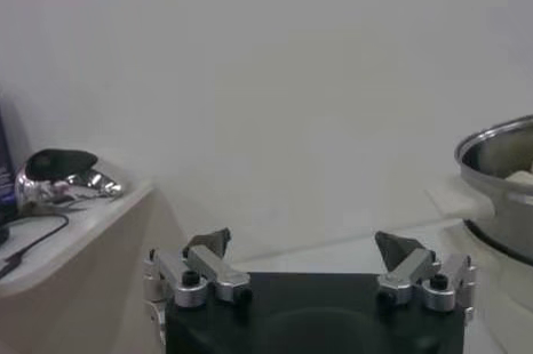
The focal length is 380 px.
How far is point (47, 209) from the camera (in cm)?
65.9
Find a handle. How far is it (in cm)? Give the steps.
Position in the image: (460, 201)
Endpoints: (429, 197), (487, 197)
Apparent span = 487 − 429 = 58 px
True span ≈ 5.7 cm
Distance = focal length × true span ÷ apparent span = 380 × 5.7 ÷ 58 = 37.3 cm
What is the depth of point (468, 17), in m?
0.651
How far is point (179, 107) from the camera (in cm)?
70.3
